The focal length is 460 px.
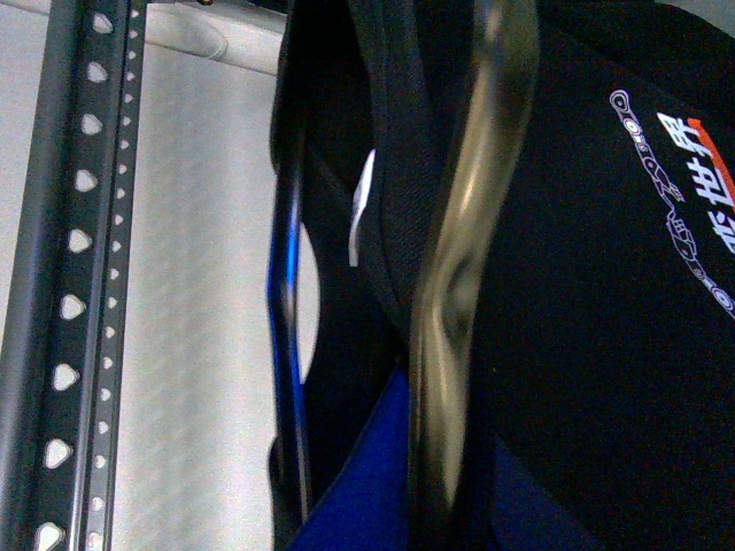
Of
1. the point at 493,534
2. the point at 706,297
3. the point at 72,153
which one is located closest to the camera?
the point at 493,534

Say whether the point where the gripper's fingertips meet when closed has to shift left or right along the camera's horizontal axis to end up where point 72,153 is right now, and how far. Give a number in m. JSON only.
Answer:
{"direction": "left", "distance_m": 0.246}

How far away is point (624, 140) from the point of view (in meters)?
0.282

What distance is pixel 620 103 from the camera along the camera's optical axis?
0.295 meters

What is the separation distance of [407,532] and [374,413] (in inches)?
0.80

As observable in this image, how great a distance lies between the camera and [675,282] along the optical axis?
243 millimetres

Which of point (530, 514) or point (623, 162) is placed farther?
point (623, 162)

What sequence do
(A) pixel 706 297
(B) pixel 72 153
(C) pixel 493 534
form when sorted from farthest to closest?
(B) pixel 72 153, (A) pixel 706 297, (C) pixel 493 534

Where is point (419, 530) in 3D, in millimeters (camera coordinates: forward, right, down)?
(70, 8, 38)

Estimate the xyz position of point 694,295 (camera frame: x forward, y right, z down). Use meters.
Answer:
(0.242, 0.174, 0.007)

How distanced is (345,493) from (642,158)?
0.299m

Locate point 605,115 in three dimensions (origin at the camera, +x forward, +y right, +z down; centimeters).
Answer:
(28.5, 15.0, -10.5)

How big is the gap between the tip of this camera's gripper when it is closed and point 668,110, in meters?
0.317

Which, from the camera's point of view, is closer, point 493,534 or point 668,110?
point 493,534

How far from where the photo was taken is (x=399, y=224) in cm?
8.8

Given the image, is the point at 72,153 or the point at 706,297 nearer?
the point at 706,297

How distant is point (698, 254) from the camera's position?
0.259 metres

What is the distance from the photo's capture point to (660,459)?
18.5 cm

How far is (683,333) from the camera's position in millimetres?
226

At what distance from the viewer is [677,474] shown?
184 mm

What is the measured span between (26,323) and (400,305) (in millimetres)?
310

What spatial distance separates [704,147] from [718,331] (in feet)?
0.477

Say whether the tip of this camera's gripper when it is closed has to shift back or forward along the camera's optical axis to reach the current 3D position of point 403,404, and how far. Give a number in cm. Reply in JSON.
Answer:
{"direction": "back", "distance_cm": 2.5}

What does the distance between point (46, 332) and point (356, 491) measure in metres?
0.329

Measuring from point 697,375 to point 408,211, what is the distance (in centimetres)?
20.3

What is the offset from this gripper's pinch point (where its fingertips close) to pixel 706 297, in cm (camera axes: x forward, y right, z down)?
(14.2, 17.2, -1.0)

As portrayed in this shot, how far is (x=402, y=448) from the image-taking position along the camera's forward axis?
0.069m
